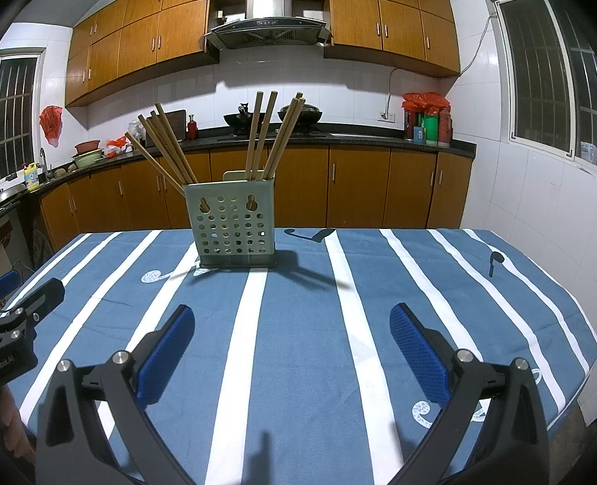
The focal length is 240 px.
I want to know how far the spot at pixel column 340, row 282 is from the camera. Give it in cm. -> Approximately 34.9 centimetres.
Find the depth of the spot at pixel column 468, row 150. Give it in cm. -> Looks like 143.2 centimetres.
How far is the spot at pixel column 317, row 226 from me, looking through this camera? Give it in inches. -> Estimated at 65.2 inches.
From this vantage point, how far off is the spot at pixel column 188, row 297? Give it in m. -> I'd estimate 0.307 metres.
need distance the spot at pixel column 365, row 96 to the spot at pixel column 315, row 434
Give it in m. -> Roughly 2.191 metres in a straight line.
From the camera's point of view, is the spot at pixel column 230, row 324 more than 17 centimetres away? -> yes
